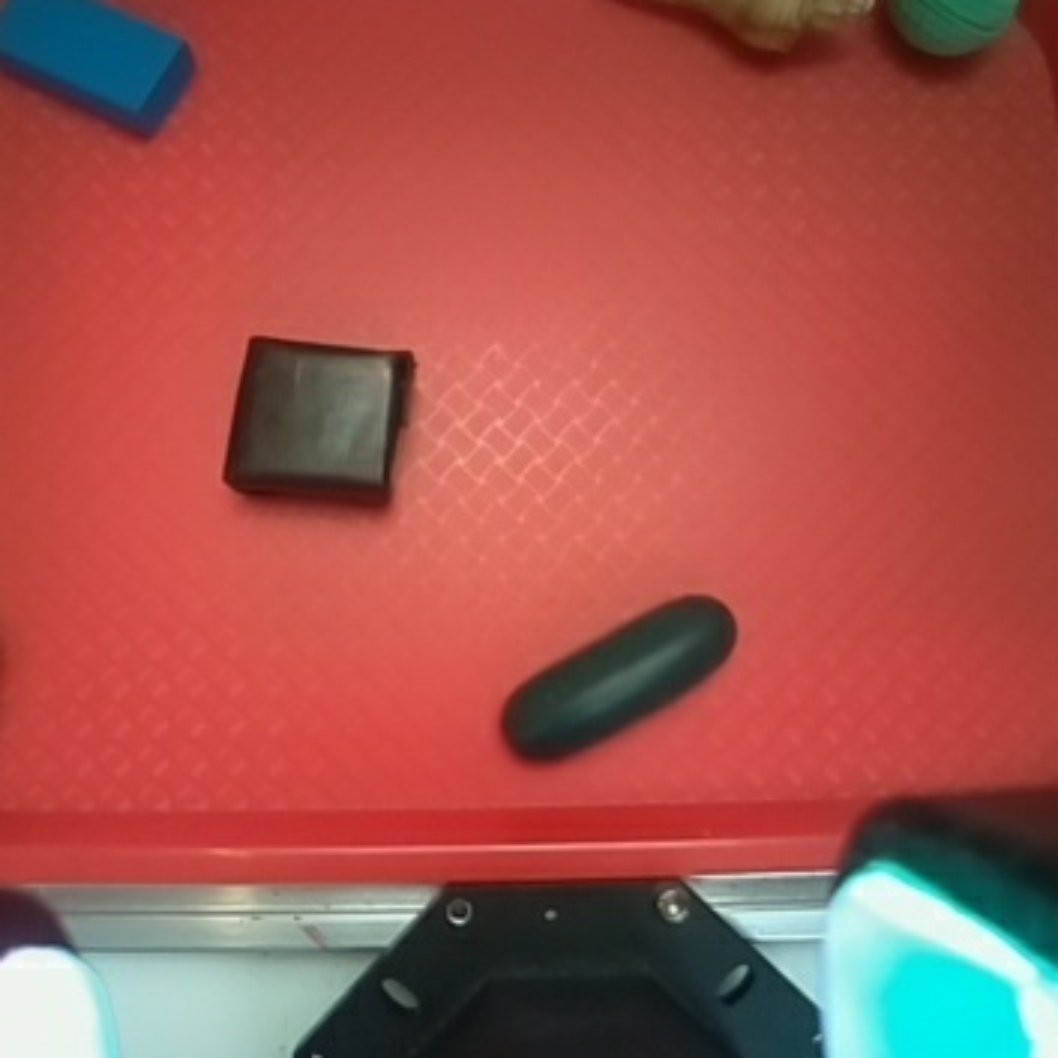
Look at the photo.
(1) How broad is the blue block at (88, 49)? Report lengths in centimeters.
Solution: About 3.3cm.
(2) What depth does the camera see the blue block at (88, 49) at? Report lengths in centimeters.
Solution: Roughly 29.7cm.
